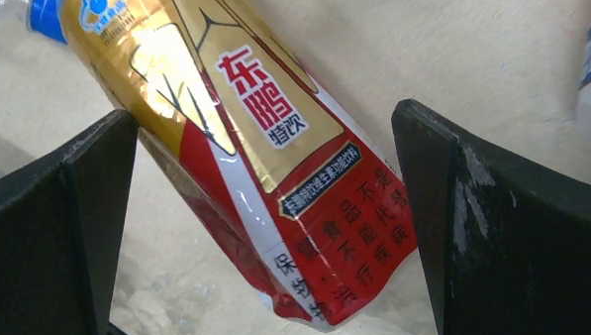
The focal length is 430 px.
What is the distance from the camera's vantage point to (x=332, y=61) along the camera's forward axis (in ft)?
0.712

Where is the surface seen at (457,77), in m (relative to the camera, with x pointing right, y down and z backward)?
(0.078, -0.043, -0.212)

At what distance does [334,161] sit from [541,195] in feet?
0.209

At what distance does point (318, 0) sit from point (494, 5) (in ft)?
0.283

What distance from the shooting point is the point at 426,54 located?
21.4cm

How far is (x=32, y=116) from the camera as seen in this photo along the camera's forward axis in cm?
22.5

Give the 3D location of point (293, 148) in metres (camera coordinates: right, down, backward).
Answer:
(-0.001, -0.006, -0.129)

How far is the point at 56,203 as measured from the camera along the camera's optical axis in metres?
0.089

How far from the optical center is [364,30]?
217 mm

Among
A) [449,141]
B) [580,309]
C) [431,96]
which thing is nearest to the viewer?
[580,309]

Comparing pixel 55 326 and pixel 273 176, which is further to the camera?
pixel 273 176

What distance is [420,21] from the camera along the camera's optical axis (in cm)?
21.7

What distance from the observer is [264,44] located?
14.1cm

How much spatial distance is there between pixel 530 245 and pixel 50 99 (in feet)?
0.774

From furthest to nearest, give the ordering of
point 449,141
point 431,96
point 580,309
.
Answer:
point 431,96, point 449,141, point 580,309

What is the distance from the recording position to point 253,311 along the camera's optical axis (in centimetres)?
21.0

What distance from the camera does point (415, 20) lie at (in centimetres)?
21.7

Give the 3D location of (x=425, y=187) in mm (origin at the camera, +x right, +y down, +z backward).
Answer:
(35, 5, -120)

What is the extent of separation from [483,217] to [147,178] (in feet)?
0.577

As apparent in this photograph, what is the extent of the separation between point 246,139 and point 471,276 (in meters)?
0.068

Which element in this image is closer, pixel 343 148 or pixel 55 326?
pixel 55 326

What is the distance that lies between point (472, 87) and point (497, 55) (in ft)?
0.066
